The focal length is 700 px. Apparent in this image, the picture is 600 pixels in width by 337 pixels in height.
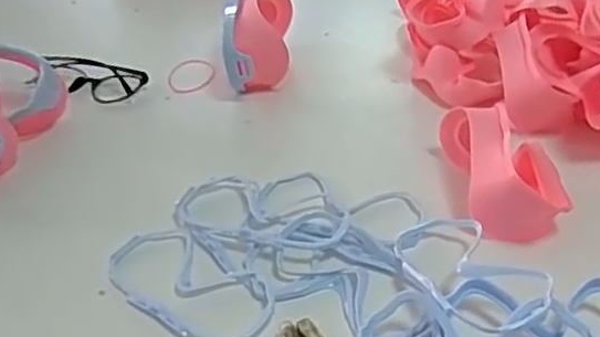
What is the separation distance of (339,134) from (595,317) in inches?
13.44

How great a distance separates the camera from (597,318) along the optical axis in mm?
495

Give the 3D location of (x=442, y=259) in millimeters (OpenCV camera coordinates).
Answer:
(115, 73, 558)

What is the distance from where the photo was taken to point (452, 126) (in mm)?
634

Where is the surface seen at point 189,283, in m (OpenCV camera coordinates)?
(-0.084, 0.088, 0.540)

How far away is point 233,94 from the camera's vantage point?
30.58 inches

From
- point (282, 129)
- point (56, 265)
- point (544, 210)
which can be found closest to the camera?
point (544, 210)

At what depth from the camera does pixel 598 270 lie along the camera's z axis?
1.884 feet

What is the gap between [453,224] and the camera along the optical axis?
0.57 meters

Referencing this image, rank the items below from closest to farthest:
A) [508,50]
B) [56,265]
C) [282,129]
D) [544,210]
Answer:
[544,210], [56,265], [508,50], [282,129]

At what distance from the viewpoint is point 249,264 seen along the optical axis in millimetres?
548

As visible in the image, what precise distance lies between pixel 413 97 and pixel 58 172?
376mm

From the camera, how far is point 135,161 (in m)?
0.69

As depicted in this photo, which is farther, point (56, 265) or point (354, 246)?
point (56, 265)

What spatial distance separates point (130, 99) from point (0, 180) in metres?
0.16

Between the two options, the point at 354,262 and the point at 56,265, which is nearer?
the point at 354,262

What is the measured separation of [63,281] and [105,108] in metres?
0.21

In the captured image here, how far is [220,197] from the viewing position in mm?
612

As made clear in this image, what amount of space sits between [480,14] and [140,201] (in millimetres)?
389

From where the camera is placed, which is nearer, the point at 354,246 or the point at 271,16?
the point at 354,246

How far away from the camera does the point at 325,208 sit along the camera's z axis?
1.976 ft

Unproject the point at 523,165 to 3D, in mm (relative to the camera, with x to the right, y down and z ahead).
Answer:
(186, -3, 577)

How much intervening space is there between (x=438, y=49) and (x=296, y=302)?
0.34 meters
